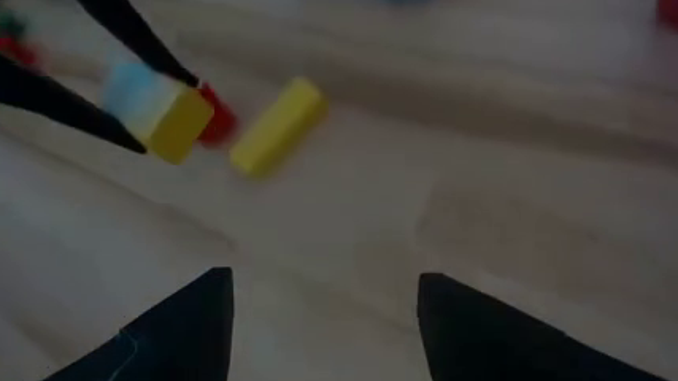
<question>How long is the long yellow block located at (297,111) in reality, in millimetres? Leave out the unit.</question>
<answer>74</answer>
<question>To grasp the long yellow block located at (297,111), what opening width is needed, in millimetres? Leave out the unit.</question>
<answer>30</answer>
